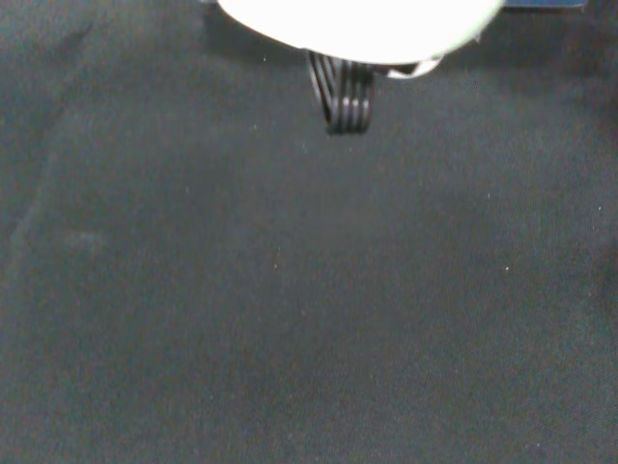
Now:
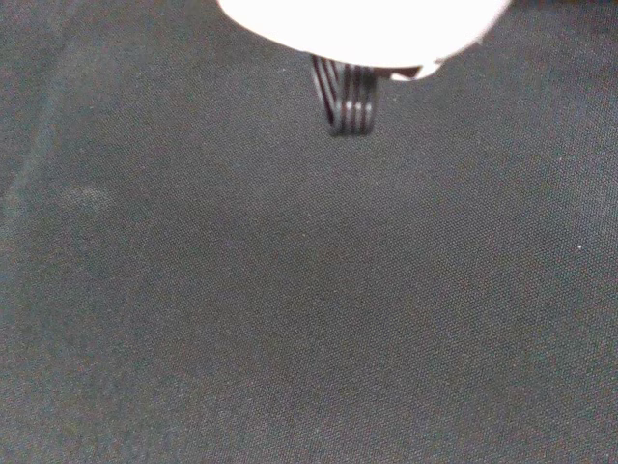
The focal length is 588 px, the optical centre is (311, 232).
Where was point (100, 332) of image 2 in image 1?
[97, 357]
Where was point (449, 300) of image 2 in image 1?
[400, 317]
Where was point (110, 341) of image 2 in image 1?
[106, 365]
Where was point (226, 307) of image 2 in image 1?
[209, 331]
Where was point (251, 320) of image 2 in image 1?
[231, 341]
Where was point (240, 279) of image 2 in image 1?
[221, 306]
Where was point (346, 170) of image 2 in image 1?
[310, 210]
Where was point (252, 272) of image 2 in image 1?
[231, 299]
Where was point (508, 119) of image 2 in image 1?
[443, 165]
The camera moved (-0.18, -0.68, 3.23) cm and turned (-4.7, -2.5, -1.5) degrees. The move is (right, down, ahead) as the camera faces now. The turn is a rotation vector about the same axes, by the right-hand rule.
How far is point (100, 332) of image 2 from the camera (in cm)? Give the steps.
In image 1: (97, 357)
Lens distortion: small
Corrected for the turn = (97, 357) rotated by (4.7, 2.5, 1.5) degrees = (126, 301)
Disparity in y = 301 − 332 = -31 px
Pixels from centre = 301 − 232 = 69 px
Depth = (focal length × move down − pixels from centre × move ahead) ÷ disparity = (588 × (-0.68) − 69 × 3.23) ÷ (-31) = (-399.84 − 222.87) ÷ (-31) = -622.71 ÷ (-31) = 20.1 cm
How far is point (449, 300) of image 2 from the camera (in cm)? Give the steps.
In image 1: (400, 317)
Lens distortion: small
Corrected for the turn = (400, 317) rotated by (4.7, 2.5, 1.5) degrees = (424, 271)
Disparity in y = 271 − 300 = -29 px
Pixels from centre = 271 − 232 = 39 px
Depth = (focal length × move down − pixels from centre × move ahead) ÷ disparity = (588 × (-0.68) − 39 × 3.23) ÷ (-29) = (-399.84 − 125.97) ÷ (-29) = -525.81 ÷ (-29) = 18.1 cm
